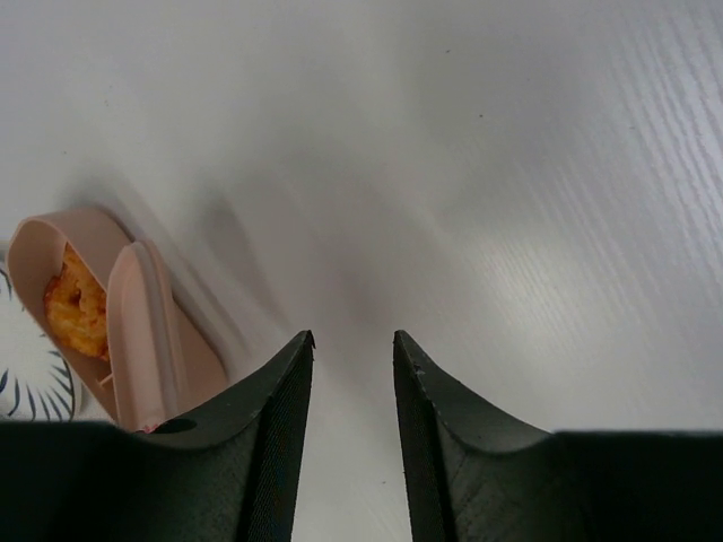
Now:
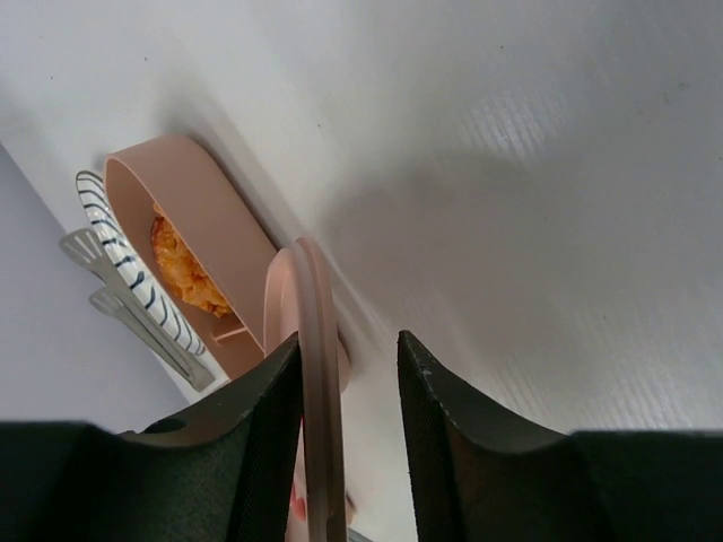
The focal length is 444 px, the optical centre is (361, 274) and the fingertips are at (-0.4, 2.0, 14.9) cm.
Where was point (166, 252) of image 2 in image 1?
[60, 306]
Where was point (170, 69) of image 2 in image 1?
[85, 156]
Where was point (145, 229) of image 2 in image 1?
[39, 290]
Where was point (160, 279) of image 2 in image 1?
[50, 333]
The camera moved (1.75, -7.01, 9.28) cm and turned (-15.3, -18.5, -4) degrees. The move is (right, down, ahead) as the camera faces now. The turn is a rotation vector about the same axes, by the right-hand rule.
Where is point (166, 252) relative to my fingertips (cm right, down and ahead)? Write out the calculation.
Match in image 1: (60, 306)
Lens distortion: small
Corrected for the turn = (60, 306) rotated by (15.3, 18.5, 4) degrees = (236, 175)
Parallax in y = 175 − 252 = -77 px
Pixels from centre = 175 − 274 = -99 px
Depth = (focal length × move down − pixels from centre × move ahead) ÷ parallax = (444 × (-7.01) − (-99) × 9.28) ÷ (-77) = (-3112.44 − (-918.72)) ÷ (-77) = -2193.72 ÷ (-77) = 28.5 cm
Right of the camera = (x − centre x) × depth ÷ focal length = (166 − 361) × 28.5 ÷ 444 = -12.5 cm
Down from the camera = (y − centre y) × depth ÷ focal length = (252 − 274) × 28.5 ÷ 444 = -1.4 cm
Offset = (right, down, depth) − fingertips = (-12.5, -1.4, 28.5) − (-0.4, 2.0, 14.9) = (-12.1, -3.4, 13.6) cm
Between the fingers? no
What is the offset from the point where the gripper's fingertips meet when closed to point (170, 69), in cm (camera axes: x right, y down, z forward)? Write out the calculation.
Match in image 1: (85, 156)
Lens distortion: small
Corrected for the turn = (85, 156) rotated by (15.3, 18.5, 4) degrees = (249, 27)
Parallax in x = 249 − 170 = 79 px
Pixels from centre = 249 − 361 = -112 px
Depth = (focal length × move right − pixels from centre × move ahead) ÷ parallax = (444 × 1.75 − (-112) × 9.28) ÷ 79 = (777 − (-1039.36)) ÷ 79 = 1816.36 ÷ 79 = 23.0 cm
Right of the camera ≈ -10.0 cm
Down from the camera ≈ -10.8 cm
Offset = (right, down, depth) − fingertips = (-10.0, -10.8, 23.0) − (-0.4, 2.0, 14.9) = (-9.6, -12.8, 8.1) cm
Between the fingers? no
